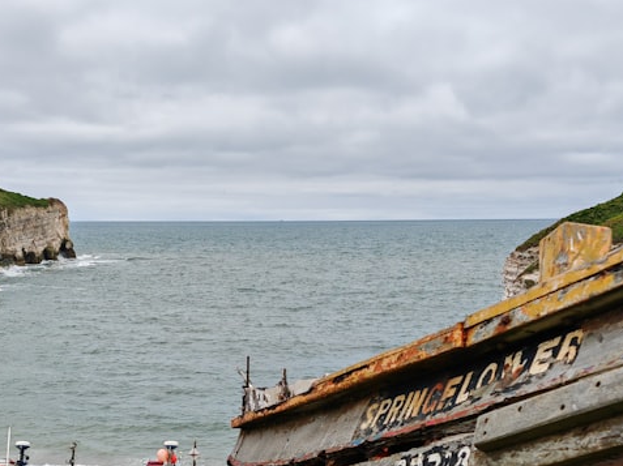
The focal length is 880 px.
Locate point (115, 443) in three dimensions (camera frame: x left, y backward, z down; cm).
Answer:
(712, -3097, 764)

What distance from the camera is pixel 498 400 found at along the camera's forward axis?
4866 mm

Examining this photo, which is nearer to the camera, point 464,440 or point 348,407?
point 464,440

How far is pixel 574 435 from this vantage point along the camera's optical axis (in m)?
4.29

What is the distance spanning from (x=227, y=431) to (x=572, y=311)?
1173 inches

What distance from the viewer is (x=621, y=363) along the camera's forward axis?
166 inches

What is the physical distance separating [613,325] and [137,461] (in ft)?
87.0

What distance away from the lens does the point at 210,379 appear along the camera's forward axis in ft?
141

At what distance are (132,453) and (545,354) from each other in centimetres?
2706

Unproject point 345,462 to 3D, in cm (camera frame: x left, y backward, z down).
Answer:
(-25, -626, 167)

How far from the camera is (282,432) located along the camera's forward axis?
7.65 metres

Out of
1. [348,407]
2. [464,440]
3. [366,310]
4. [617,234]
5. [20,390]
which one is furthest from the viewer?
[366,310]

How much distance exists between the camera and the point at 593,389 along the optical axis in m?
4.20

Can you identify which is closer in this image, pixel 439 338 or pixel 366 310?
pixel 439 338

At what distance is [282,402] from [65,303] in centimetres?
7118

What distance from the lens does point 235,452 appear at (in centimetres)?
943

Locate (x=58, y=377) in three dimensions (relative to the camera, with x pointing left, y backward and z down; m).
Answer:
(12.58, -42.51, 7.19)

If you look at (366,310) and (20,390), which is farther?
(366,310)

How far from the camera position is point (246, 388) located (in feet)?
33.6

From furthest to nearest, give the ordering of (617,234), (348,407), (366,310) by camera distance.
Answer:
(366,310), (617,234), (348,407)

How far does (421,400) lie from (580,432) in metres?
1.47

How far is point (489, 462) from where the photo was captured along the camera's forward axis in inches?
184

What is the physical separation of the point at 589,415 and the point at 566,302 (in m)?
0.66
